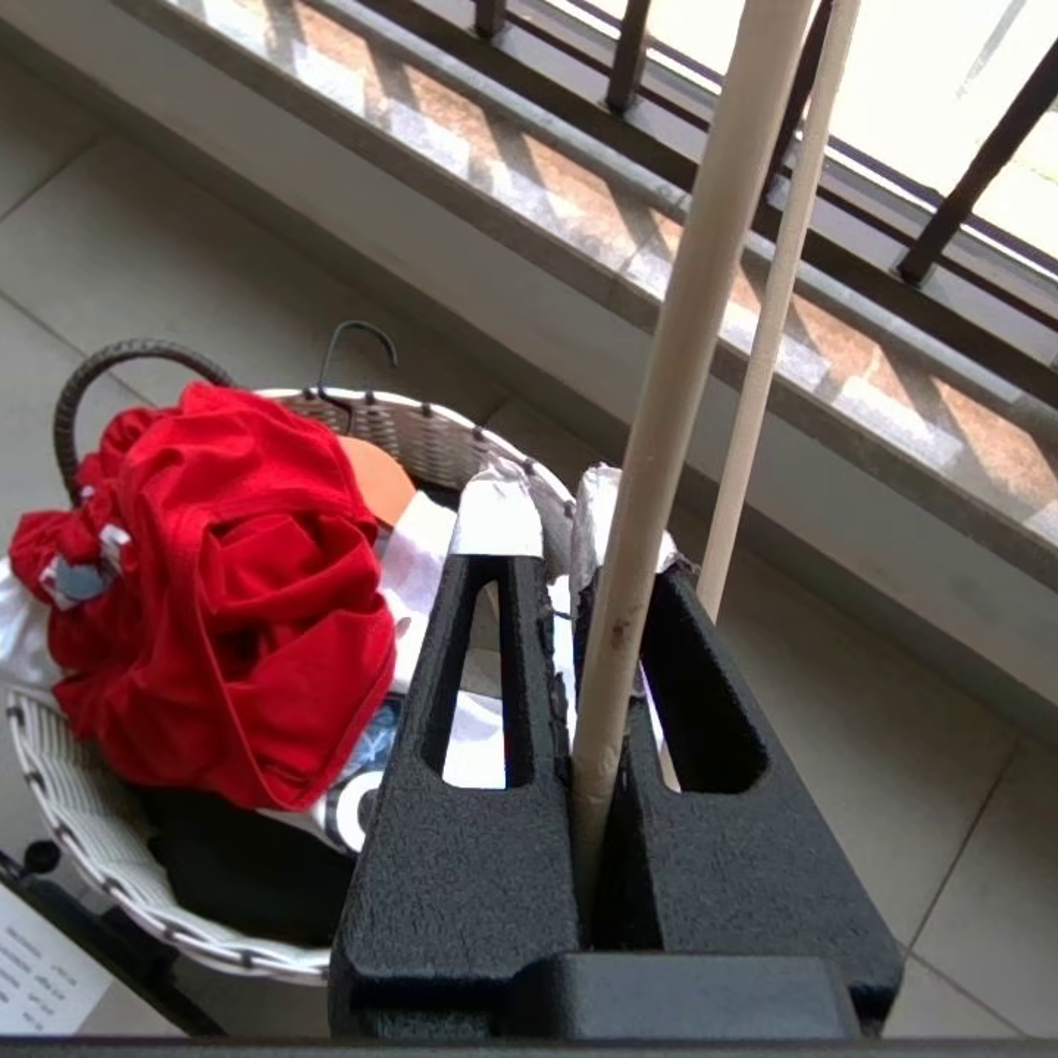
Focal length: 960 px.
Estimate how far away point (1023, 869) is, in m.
0.842
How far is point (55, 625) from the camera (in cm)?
53.7
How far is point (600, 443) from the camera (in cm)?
98.1
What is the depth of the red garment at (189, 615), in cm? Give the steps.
Actual size: about 18.9 cm
Edge pixels: (60, 660), (374, 553)
Apparent size = sqrt((374 - 60)^2 + (660 - 553)^2) = 332 px
Distance = focal length * actual size / apparent size = 960 * 18.9 / 332 = 54.7 cm
